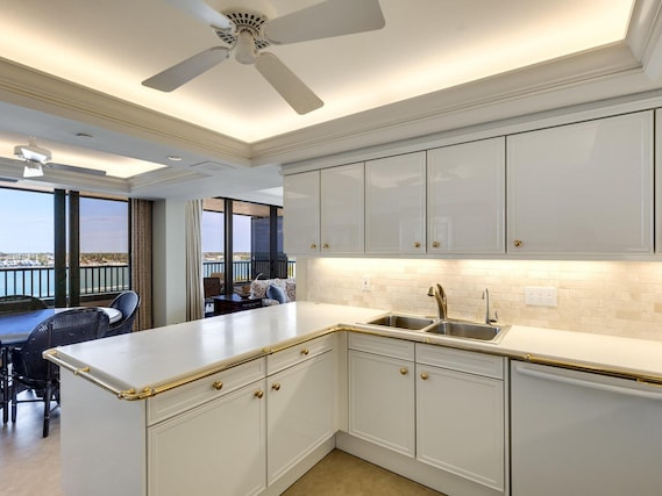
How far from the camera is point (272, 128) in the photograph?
3.14 m

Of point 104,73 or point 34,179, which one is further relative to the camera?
point 34,179

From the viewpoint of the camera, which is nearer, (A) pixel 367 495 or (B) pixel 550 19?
(B) pixel 550 19

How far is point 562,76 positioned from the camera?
1853 mm

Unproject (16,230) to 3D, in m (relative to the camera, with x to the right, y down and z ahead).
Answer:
(-4.48, -0.25, 4.64)

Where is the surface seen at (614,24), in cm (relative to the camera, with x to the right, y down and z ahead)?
(140, -110, 175)

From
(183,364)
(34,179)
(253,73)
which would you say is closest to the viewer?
(183,364)

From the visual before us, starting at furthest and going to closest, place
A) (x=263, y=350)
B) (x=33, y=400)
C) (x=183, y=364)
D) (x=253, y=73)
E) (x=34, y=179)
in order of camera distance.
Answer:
1. (x=34, y=179)
2. (x=33, y=400)
3. (x=253, y=73)
4. (x=263, y=350)
5. (x=183, y=364)

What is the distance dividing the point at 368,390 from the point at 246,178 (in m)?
2.63

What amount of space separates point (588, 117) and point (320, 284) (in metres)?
2.35

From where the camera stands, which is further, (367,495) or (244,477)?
(367,495)

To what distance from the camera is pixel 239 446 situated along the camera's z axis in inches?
68.2

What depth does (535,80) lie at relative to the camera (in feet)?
6.30

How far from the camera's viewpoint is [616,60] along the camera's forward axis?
1.72 metres

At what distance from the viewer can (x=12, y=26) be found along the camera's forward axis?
1680mm

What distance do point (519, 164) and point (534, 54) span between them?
0.61m

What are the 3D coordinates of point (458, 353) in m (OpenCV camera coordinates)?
(0.76, 0.63, 2.07)

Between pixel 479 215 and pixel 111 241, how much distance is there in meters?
5.57

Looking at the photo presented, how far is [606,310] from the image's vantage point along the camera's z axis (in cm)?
217

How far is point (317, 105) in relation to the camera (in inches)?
72.7

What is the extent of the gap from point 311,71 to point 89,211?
4740mm

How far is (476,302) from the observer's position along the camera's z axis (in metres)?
2.58

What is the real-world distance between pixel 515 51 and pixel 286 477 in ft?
9.63
